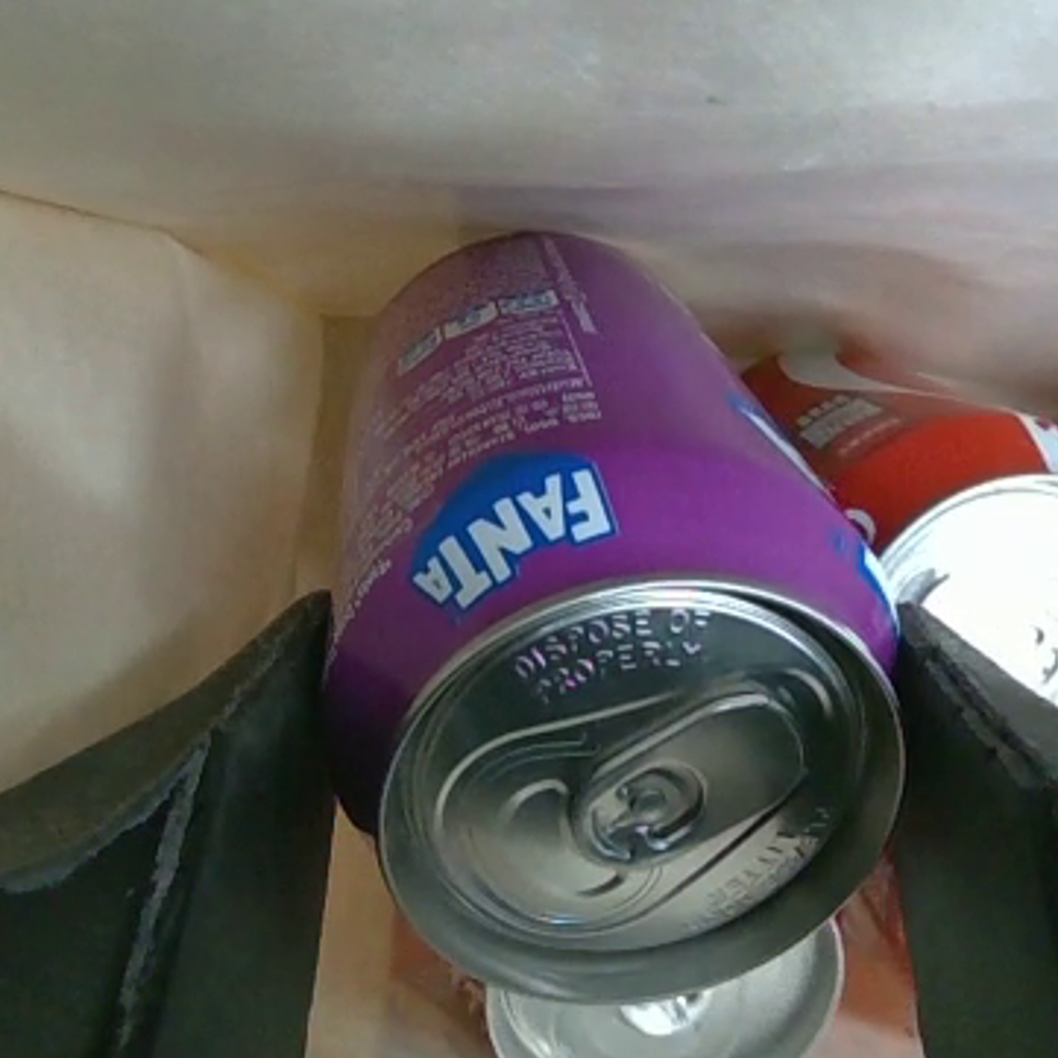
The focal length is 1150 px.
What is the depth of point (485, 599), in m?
0.104
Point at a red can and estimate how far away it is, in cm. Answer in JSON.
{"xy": [1000, 523], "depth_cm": 15.9}
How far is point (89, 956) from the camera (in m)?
0.070
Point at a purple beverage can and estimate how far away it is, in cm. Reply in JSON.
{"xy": [611, 698], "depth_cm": 10.7}
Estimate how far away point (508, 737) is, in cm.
10.7
